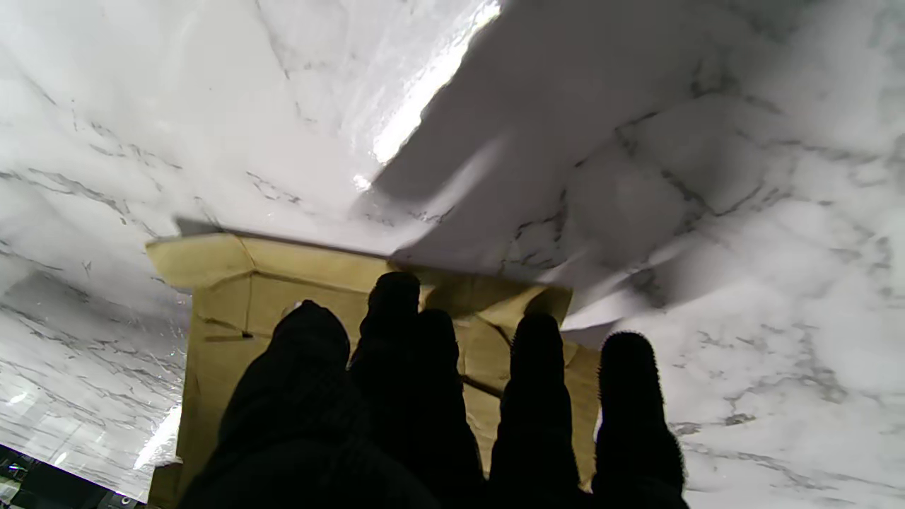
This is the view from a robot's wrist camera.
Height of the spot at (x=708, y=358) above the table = 0.000 meters
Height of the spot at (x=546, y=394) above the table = 0.049 meters
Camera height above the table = 0.116 meters
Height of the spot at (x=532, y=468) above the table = 0.073 meters
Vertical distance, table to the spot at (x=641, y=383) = 0.045 meters
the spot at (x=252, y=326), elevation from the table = 0.019 meters
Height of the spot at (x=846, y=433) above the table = 0.000 meters
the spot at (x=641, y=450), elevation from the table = 0.065 meters
